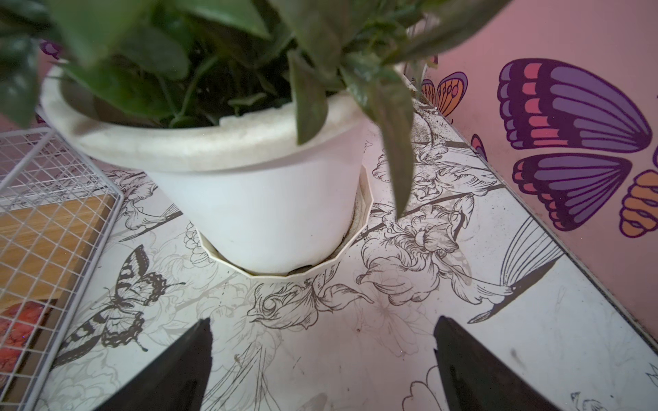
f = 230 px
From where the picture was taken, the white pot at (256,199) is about 10.1 cm away.
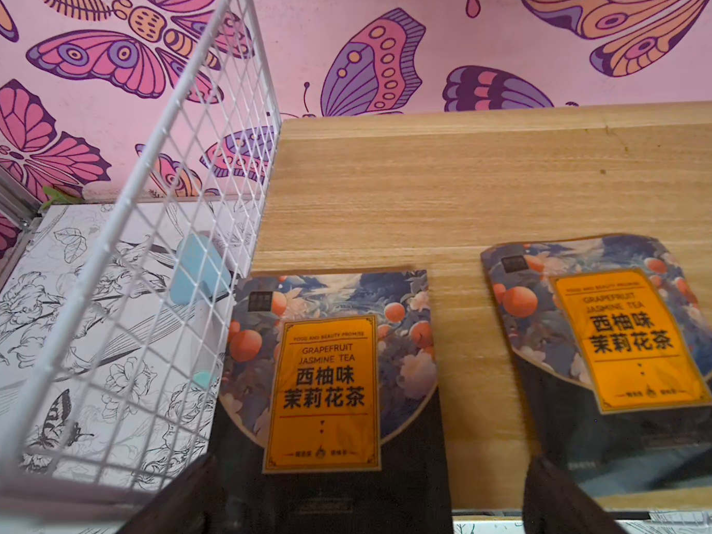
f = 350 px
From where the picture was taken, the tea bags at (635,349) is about 12.1 cm away.
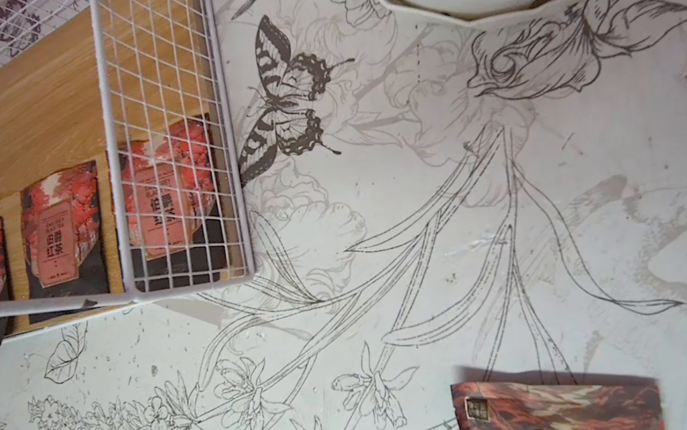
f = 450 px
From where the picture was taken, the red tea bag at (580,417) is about 17.9 cm away.
